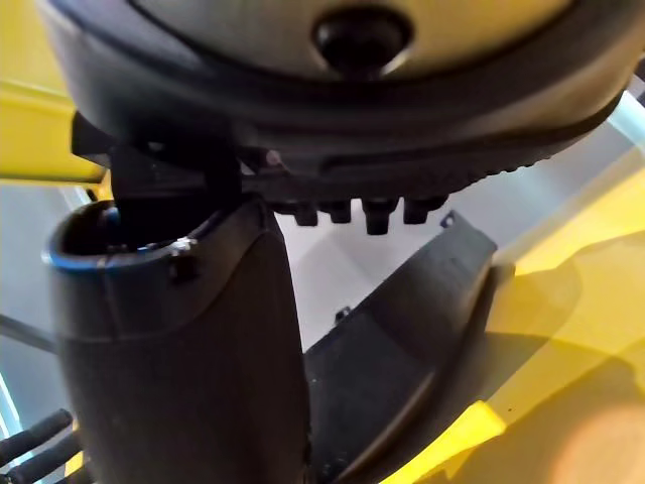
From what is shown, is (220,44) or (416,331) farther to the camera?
(416,331)

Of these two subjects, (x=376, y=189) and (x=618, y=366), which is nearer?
(x=376, y=189)

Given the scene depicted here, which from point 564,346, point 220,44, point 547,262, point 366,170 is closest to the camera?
point 220,44

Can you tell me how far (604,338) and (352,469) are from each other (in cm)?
9.5

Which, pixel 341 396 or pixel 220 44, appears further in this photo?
pixel 341 396

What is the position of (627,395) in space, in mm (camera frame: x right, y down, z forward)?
(117, 58, 116)

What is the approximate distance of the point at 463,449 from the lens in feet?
0.29

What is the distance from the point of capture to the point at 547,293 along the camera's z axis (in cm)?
12.1

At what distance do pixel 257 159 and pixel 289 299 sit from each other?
3.0 centimetres

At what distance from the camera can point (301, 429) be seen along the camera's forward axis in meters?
0.07

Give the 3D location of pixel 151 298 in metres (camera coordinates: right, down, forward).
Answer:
(-0.026, 0.008, 0.045)

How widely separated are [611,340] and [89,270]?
14.4 cm

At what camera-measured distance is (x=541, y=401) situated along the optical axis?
98mm

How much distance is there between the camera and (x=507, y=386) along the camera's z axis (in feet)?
0.34

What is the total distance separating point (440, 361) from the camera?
100mm

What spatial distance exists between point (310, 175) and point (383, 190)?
0.057ft

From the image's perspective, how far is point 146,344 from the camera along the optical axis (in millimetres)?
49

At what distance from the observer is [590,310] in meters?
0.11

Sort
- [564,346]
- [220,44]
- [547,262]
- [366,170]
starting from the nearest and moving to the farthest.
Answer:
[220,44], [366,170], [564,346], [547,262]

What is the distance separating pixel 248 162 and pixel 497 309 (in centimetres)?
11.7

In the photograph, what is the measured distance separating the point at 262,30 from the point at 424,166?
0.124 ft

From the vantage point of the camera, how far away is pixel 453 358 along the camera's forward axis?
0.346 feet

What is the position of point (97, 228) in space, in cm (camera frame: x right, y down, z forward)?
(-3.9, -0.3, 5.1)
